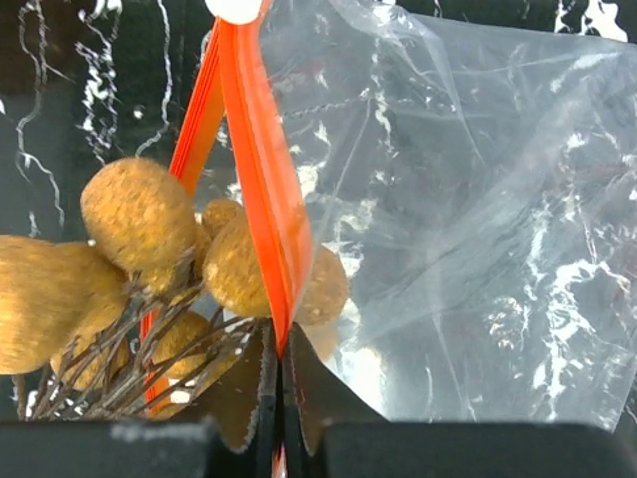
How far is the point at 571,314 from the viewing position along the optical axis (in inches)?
12.76

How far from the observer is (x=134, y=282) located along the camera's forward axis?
0.13 m

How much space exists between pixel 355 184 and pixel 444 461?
11.87 inches

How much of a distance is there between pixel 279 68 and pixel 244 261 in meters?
0.23

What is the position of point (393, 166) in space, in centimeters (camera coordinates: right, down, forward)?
(4.6, -4.5, 32.8)

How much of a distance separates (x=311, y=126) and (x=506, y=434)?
307 mm

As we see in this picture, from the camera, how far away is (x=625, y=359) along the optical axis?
0.32m

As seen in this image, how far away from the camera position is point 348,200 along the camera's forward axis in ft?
1.08

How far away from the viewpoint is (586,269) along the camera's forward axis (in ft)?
1.05

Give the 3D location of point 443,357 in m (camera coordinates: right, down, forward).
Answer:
(0.080, 0.077, 0.333)

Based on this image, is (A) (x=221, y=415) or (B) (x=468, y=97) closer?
(A) (x=221, y=415)

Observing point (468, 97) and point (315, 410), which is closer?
point (315, 410)

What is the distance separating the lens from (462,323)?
331mm

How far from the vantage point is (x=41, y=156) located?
0.35 metres

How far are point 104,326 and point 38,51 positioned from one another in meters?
0.29

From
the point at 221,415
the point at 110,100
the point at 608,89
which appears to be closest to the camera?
the point at 221,415

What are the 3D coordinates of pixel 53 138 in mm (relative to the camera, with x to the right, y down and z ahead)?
(-184, -70, 347)

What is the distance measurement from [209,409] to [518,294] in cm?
28.3

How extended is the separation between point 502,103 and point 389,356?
17.2cm

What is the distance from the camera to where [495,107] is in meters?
0.32

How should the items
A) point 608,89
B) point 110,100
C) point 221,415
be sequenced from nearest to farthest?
point 221,415, point 608,89, point 110,100

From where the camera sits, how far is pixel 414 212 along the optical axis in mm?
329

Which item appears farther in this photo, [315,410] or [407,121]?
[407,121]
